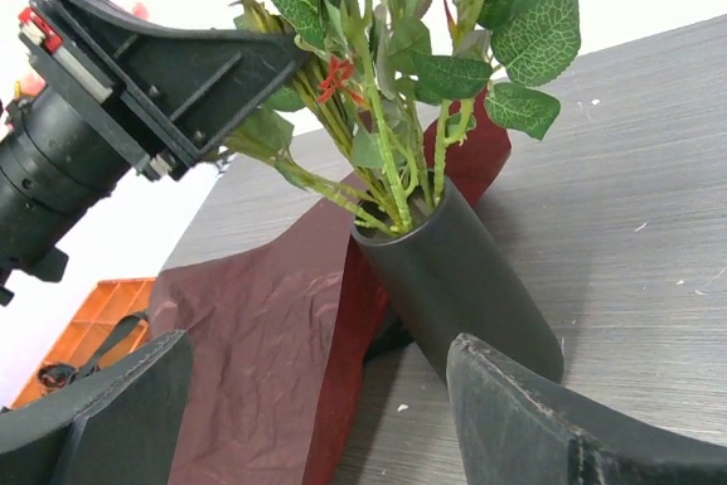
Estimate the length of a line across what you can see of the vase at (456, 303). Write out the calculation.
True size ≈ 8.3 cm
Edge pixels: (410, 334), (510, 267)
Size in the image = √((510 − 410)² + (334 − 267)²) = 120 px
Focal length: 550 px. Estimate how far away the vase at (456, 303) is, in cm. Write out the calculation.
Depth = focal length × true size ÷ size in the image = 550 × 8.3 ÷ 120 = 38.0 cm
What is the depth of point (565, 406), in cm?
9.1
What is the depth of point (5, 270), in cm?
32.0
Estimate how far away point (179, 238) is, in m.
1.024
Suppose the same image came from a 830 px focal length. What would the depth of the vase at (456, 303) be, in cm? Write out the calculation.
Depth = focal length × true size ÷ size in the image = 830 × 8.3 ÷ 120 = 57.4 cm
